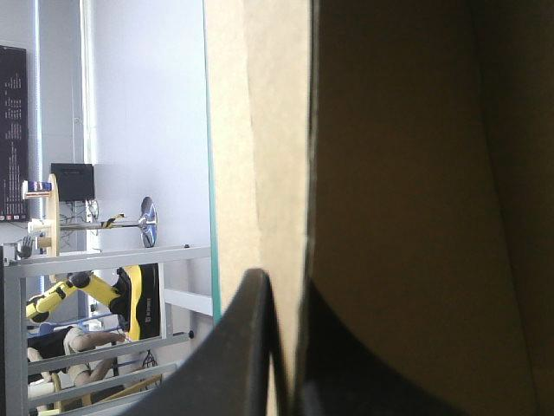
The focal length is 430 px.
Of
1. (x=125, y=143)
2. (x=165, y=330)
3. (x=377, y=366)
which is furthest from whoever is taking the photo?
(x=125, y=143)

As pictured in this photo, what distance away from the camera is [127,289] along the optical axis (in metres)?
2.71

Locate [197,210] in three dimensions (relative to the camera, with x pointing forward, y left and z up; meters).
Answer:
(2.519, 0.447, -0.138)

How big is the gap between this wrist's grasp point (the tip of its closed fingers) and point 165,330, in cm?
263.7

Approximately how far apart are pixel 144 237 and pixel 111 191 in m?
0.91

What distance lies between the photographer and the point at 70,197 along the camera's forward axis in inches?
160.06

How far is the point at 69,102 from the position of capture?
164.75 inches

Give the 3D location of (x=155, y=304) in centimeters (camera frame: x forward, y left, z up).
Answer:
(259.7, 71.4, -71.2)

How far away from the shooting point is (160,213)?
2.97 meters

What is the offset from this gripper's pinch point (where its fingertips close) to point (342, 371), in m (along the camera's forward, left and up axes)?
(-0.051, -0.009, 0.002)

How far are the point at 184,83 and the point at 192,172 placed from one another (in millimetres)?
569

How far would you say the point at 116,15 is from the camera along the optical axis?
3.71 metres

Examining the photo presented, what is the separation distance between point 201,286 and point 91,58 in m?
2.97

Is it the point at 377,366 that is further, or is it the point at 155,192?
the point at 155,192

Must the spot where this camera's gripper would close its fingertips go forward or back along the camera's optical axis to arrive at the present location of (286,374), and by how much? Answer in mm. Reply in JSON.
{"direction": "back", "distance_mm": 37}

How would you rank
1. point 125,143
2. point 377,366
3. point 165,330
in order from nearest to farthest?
point 377,366
point 165,330
point 125,143

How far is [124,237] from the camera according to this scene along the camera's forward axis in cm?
346.5

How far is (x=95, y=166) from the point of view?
4199 mm

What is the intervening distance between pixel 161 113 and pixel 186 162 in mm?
530

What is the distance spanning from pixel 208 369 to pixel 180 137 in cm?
272.9

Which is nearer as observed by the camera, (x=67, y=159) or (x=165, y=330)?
(x=165, y=330)

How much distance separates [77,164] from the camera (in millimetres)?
4118

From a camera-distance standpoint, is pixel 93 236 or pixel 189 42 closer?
pixel 189 42

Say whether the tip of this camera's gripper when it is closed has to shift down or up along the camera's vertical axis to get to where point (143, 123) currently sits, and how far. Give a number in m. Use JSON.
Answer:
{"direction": "up", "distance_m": 0.507}

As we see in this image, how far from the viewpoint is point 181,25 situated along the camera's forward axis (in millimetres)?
2705

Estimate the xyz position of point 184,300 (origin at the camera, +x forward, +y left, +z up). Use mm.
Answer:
(2466, 510, -653)

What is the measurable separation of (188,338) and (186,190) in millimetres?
874
